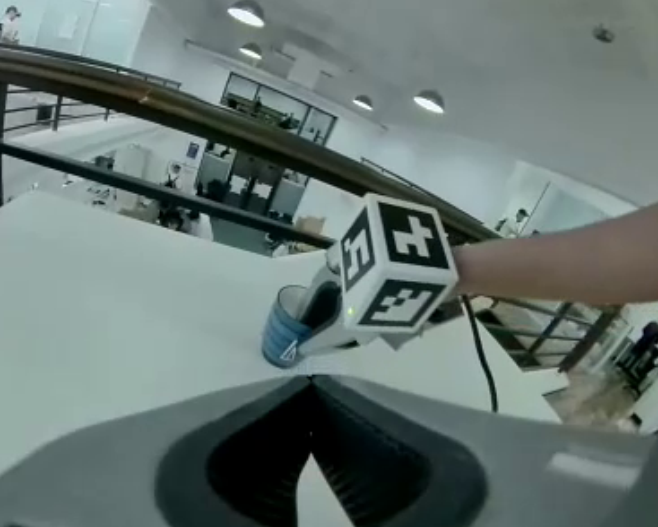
Where in the image do you see the cup, and how far from the camera (in cm)?
Answer:
[289, 330], 33.6 cm
What distance separates point [149, 300] from the camera?
Answer:
33.7 cm.
